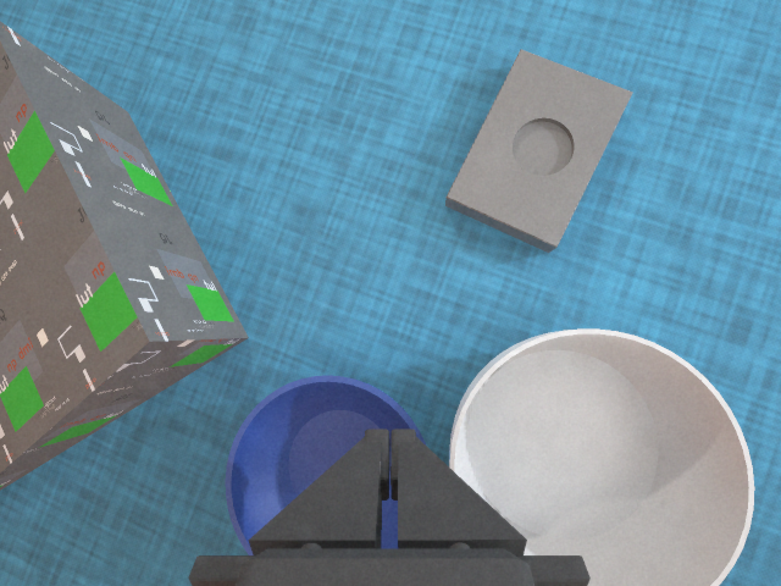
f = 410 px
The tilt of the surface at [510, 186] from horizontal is 0°.
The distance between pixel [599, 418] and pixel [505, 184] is 117 millimeters.
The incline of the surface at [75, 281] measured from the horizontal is 20°.
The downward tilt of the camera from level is 82°.
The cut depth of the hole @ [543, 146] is 3 millimeters.
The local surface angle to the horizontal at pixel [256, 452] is 56°.
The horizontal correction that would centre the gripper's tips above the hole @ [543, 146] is 143 millimeters.
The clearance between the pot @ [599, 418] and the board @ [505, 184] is 40 millimeters.
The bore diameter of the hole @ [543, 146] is 28 millimeters.
